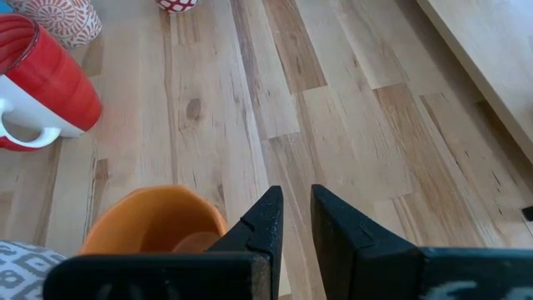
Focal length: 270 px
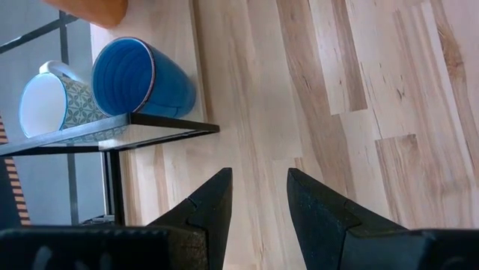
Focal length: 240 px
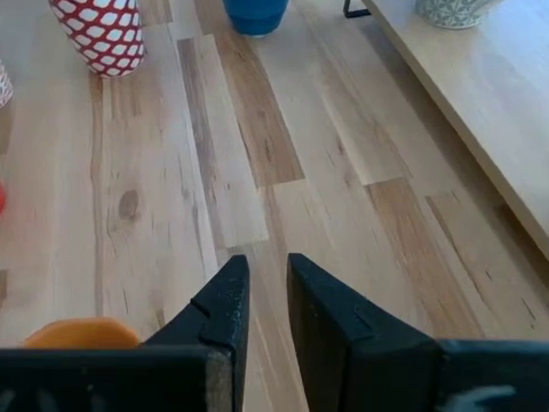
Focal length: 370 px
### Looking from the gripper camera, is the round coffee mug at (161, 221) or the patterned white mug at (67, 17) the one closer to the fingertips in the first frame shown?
round coffee mug

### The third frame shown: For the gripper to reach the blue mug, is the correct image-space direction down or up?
up

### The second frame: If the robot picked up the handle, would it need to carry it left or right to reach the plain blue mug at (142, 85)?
right

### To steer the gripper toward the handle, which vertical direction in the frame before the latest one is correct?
up

